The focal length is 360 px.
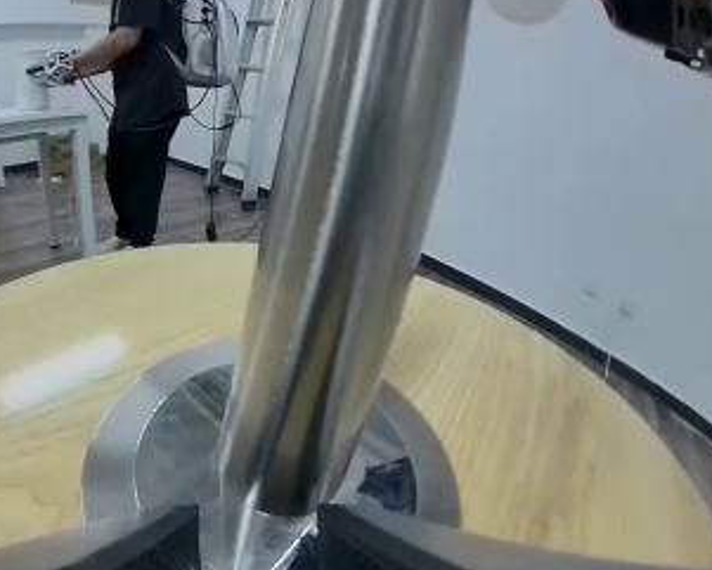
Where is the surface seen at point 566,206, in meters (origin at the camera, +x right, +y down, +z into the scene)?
(1.176, -0.441, 1.971)

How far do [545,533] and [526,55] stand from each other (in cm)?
230.6

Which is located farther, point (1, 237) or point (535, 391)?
point (1, 237)

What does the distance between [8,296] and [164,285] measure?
12.7 cm

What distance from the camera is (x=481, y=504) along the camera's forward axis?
0.561 feet

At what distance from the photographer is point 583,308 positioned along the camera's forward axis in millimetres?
2063

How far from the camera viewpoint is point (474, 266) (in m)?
2.325

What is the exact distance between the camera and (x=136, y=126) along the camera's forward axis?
45.01 inches

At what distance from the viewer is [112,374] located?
16.6 cm

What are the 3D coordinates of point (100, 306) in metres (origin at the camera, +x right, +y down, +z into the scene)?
(-0.180, 0.012, 0.211)

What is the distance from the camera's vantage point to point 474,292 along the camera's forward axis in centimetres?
234.8

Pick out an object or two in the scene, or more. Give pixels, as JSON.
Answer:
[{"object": "lamp stem", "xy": [320, 195]}]

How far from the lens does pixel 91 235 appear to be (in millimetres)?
1246

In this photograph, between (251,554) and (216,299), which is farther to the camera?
(216,299)

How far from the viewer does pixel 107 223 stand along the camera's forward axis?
1900mm

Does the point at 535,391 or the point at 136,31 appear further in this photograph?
the point at 136,31

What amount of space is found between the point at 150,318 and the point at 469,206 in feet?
7.343

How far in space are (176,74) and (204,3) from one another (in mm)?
324
